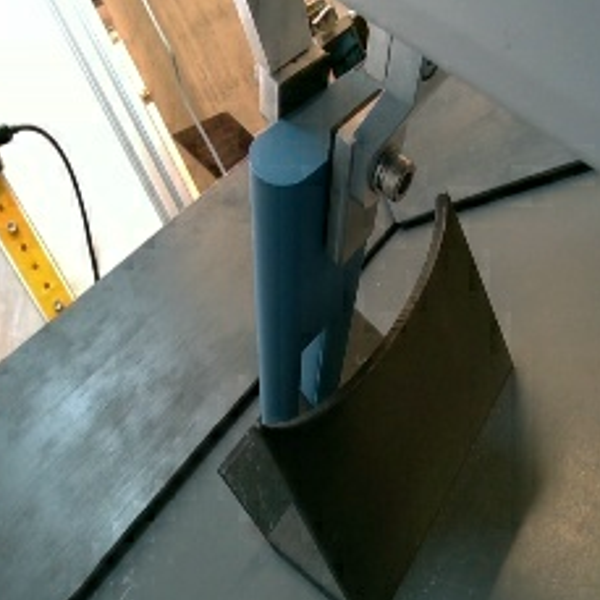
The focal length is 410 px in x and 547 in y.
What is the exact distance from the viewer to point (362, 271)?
0.445 meters

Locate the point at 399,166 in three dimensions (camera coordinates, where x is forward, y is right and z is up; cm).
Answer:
(10.8, 2.6, 2.6)

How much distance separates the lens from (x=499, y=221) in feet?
1.082

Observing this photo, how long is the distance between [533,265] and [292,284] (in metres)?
0.189

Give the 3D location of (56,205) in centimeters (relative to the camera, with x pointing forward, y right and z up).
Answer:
(50.3, -30.5, 8.8)

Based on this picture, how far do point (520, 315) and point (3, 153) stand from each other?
1.803 ft

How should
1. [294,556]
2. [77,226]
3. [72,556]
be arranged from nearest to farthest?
[294,556] < [72,556] < [77,226]

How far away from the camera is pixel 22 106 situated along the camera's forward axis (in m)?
0.492

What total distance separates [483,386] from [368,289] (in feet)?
0.691

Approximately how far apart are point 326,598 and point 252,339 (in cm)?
24.1

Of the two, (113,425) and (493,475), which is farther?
(113,425)

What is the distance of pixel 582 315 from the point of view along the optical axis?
7.85 inches

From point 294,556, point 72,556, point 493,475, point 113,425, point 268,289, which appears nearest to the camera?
point 268,289

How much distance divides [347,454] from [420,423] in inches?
1.51

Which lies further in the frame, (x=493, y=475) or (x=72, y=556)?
(x=72, y=556)

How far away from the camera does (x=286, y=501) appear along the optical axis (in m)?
0.222

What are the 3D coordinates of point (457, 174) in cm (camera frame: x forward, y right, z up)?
(39.7, 15.2, 9.1)

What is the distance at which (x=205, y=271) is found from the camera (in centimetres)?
44.2

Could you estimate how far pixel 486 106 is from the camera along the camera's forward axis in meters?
0.377

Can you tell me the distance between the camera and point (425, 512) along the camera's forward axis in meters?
0.167

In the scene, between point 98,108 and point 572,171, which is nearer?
point 572,171

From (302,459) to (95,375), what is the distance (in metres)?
0.308

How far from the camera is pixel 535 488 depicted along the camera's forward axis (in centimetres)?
15.2
